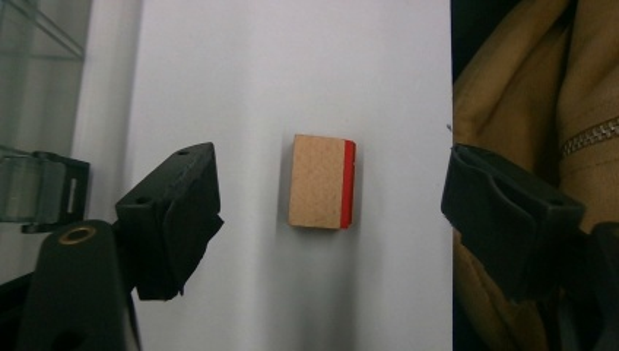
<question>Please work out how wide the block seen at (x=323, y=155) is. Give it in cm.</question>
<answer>2.3</answer>
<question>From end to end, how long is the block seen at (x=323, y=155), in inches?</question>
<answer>1.4</answer>
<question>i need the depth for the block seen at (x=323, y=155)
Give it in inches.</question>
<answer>4.9</answer>
